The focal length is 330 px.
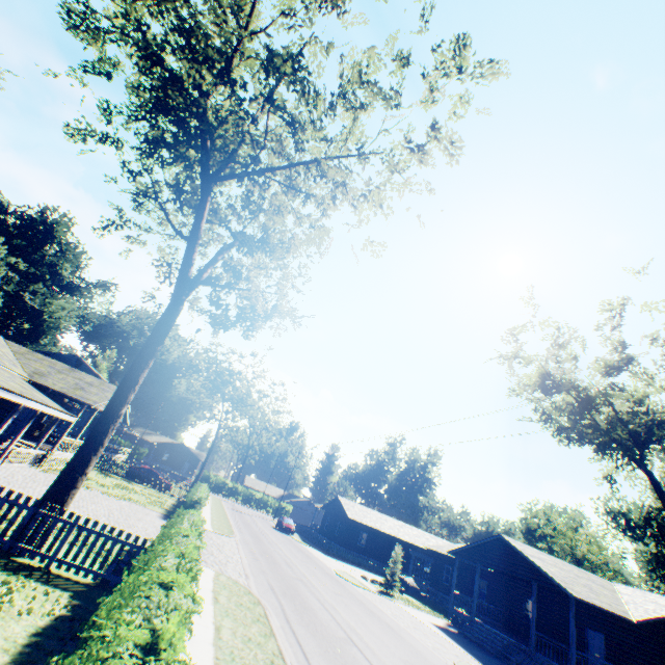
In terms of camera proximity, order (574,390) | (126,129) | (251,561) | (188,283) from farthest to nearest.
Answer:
1. (574,390)
2. (251,561)
3. (126,129)
4. (188,283)

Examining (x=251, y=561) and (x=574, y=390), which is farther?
(x=574, y=390)

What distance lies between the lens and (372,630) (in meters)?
14.9

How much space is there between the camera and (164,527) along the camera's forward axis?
9695mm

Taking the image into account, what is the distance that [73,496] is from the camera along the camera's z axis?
31.6ft

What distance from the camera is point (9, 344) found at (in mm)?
26344

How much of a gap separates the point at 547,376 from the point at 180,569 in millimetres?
21926

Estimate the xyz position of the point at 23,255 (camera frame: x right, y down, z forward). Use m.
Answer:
(-43.99, -11.01, 47.31)

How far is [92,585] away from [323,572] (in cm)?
2082

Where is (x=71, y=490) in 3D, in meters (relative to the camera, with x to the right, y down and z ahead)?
(-7.51, 4.55, 9.55)

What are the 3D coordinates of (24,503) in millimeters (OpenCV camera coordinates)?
(-8230, 4566, 8883)

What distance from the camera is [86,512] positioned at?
15.2 m

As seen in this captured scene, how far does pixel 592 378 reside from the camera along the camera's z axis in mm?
19844

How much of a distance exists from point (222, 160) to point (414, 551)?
4573 centimetres

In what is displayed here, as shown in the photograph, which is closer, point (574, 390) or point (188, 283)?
point (188, 283)

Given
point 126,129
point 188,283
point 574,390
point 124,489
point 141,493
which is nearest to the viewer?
point 188,283

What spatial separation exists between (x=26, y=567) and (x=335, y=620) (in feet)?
37.9

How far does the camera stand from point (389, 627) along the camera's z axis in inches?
653

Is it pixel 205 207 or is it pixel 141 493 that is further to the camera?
pixel 141 493

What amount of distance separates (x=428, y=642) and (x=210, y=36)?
85.3 ft

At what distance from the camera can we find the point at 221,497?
6375cm

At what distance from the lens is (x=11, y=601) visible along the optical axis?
6.61 meters

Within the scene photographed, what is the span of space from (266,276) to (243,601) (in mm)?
12729
